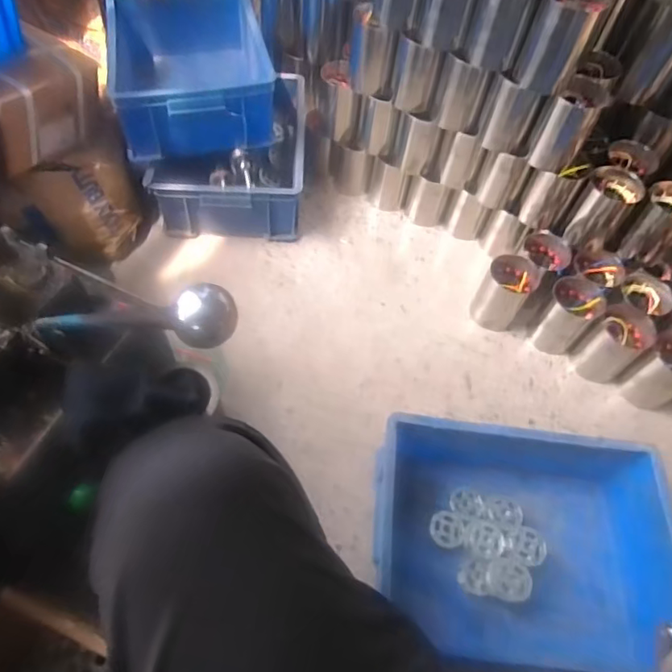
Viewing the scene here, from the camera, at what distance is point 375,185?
3.658 feet

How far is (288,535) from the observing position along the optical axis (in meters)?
0.37

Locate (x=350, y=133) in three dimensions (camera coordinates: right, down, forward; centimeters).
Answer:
(2.8, -40.7, 103.1)

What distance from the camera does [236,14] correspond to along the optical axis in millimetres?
1073

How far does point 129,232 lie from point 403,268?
0.54 meters

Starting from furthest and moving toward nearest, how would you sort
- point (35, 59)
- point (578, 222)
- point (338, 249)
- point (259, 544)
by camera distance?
1. point (338, 249)
2. point (578, 222)
3. point (35, 59)
4. point (259, 544)

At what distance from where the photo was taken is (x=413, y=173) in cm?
104.3

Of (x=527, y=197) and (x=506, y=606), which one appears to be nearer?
(x=506, y=606)

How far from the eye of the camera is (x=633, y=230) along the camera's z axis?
92.0cm

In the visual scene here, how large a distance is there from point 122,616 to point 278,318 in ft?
2.23

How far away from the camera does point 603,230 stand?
92.5 cm

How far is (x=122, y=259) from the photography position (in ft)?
3.23

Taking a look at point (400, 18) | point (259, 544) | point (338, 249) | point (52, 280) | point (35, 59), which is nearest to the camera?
point (259, 544)

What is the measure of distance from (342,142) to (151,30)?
46.8cm

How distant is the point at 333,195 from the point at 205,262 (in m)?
0.33

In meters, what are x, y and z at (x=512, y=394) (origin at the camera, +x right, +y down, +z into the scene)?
(0.306, 0.100, 0.928)

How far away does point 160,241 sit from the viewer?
1.03 metres

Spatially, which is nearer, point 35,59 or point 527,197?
point 35,59

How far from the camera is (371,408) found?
2.950 ft

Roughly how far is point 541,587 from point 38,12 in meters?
1.40

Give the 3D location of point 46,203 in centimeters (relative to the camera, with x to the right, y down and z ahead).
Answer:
(-48.3, -22.2, 85.0)

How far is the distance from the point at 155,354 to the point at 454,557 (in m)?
0.51
